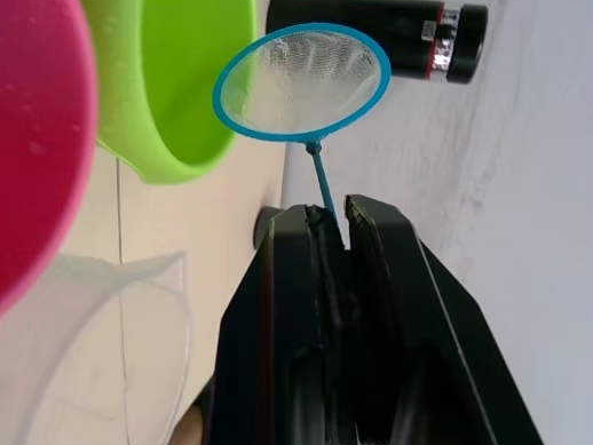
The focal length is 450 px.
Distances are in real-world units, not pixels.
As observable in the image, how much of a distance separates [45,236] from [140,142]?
0.231 ft

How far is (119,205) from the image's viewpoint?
11.77 inches

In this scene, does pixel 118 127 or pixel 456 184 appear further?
pixel 456 184

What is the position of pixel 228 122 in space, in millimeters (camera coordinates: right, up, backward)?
(-28, 41, -187)

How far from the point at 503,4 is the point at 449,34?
0.19 metres

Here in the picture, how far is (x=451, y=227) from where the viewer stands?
68.8 cm

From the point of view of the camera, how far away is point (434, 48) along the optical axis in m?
0.45

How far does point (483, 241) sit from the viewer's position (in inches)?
26.70

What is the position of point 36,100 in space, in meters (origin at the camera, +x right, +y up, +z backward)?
(-0.081, 0.038, -0.138)

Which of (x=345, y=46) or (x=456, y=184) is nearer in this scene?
(x=345, y=46)

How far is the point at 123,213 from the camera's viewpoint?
11.98 inches

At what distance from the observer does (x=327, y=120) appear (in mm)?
182

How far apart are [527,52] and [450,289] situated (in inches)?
24.56

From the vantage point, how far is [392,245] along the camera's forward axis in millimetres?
68

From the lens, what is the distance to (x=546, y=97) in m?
0.59

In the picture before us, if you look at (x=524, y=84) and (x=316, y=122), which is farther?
(x=524, y=84)

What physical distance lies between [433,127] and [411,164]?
2.44 inches
